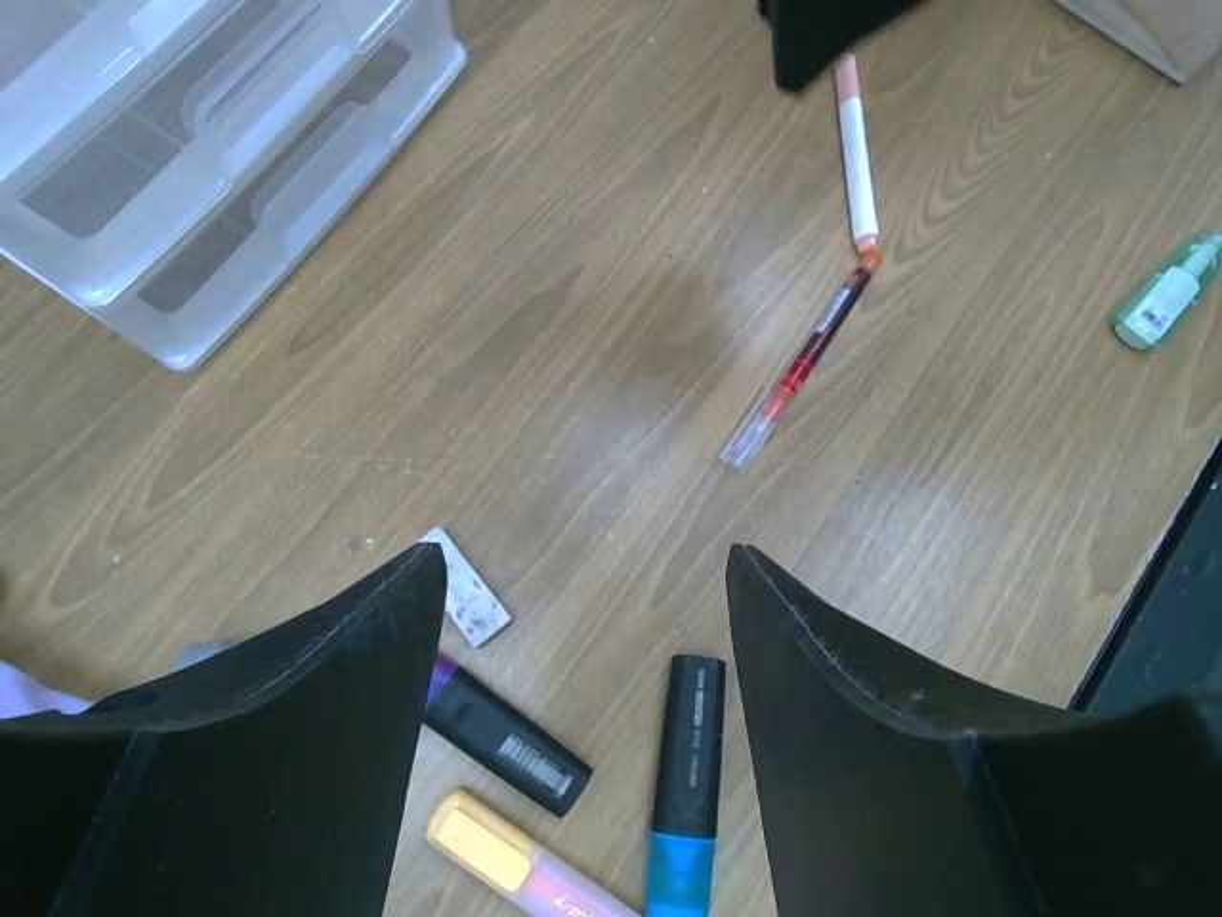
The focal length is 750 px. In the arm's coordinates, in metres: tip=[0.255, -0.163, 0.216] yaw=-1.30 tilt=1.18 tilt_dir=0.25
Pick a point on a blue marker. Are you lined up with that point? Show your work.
Blue marker: pixel (690, 768)
Where the gripper would land if lowered straight down: (585, 643)
Error right in the image ≈ 0.044 m
Error up in the image ≈ -0.054 m
Image right, in the arm's axes = (cos(yaw), sin(yaw)) = (cos(-1.30), sin(-1.30)) = (0.267, -0.964)
Image up, in the arm's axes = (-sin(yaw), cos(yaw)) = (0.964, 0.267)
Move = error right × image right + error up × image up = 0.044 × (0.267, -0.964) + (-0.054) × (0.964, 0.267) = (-0.040, -0.057) m
Goal = tip + move = (0.255, -0.163) + (-0.040, -0.057) = (0.215, -0.220) m
Length of the move = √((-0.040)² + (-0.057)²) = 0.070 m
Lined up (within 0.02 m)? 0.070 ≥ 0.02, so no
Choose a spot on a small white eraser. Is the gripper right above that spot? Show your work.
Small white eraser: pixel (472, 606)
Where the gripper would land if lowered straight down: (585, 643)
Error right in the image ≈ -0.050 m
Error up in the image ≈ 0.015 m
Image right, in the arm's axes = (cos(yaw), sin(yaw)) = (cos(-1.30), sin(-1.30)) = (0.267, -0.964)
Image up, in the arm's axes = (-sin(yaw), cos(yaw)) = (0.964, 0.267)
Move = error right × image right + error up × image up = -0.050 × (0.267, -0.964) + 0.015 × (0.964, 0.267) = (0.001, 0.052) m
Goal = tip + move = (0.255, -0.163) + (0.001, 0.052) = (0.256, -0.111) m
Length of the move = √(0.001² + 0.052²) = 0.052 m
Lined up (within 0.02 m)? 0.052 ≥ 0.02, so no
